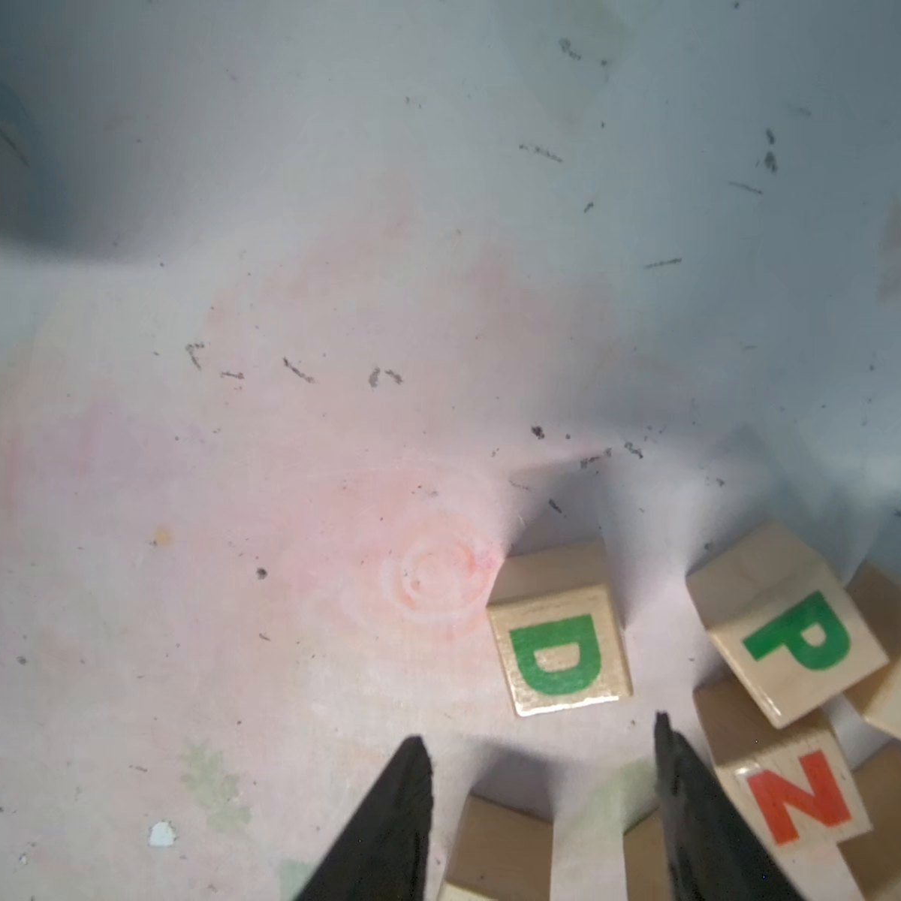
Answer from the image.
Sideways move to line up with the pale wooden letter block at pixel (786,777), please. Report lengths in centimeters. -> Around 5.8 centimeters to the right.
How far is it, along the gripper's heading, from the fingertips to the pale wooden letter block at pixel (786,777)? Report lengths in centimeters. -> 1.6 centimeters ahead.
